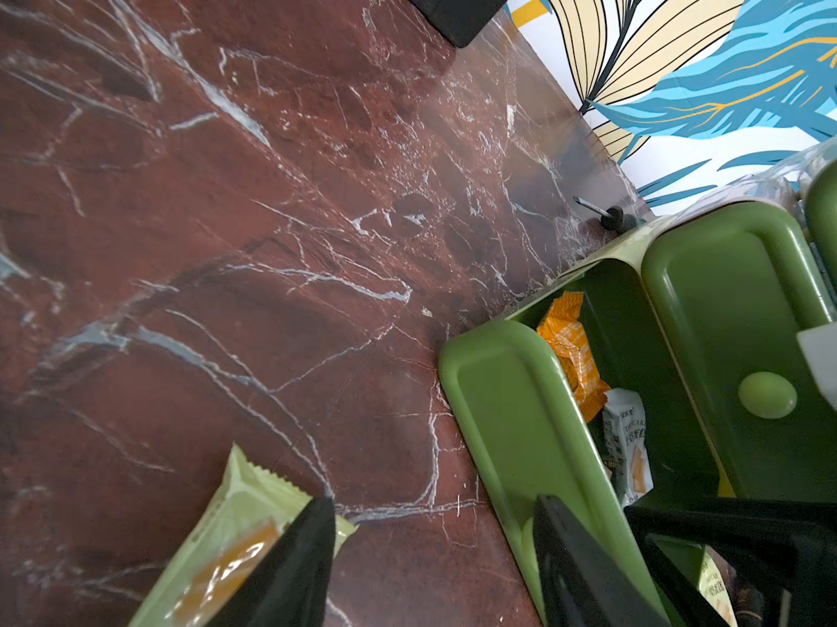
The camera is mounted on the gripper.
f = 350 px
Q1. After rotating the image 180 degrees, is the pale green packet at (254, 497) on the right or left of the orange cookie packet at (561, 329)?
A1. right

Q2. If I tell someone to run a cable straight from the camera to one object, which needs less cable, the pale green packet at (254, 497) or the orange cookie packet at (561, 329)?
A2. the pale green packet

Q3. If the orange cookie packet at (561, 329) slid into the pale green packet at (254, 497), which way would the pale green packet at (254, 497) get knocked from the camera's view, right or left?
A3. left

Q4. If depth is the z coordinate along the optical axis, pointing away from the lens, is the depth of the pale green packet at (254, 497) lower than that of the orange cookie packet at (561, 329)?
A4. yes

Q5. If someone viewed this photo upside down, would the orange cookie packet at (561, 329) look higher than the pale green packet at (254, 497) to them?
A5. no

Q6. After a quarter turn clockwise of the image, which of the pale green packet at (254, 497) or the orange cookie packet at (561, 329) lies closer to the left edge?
A6. the pale green packet

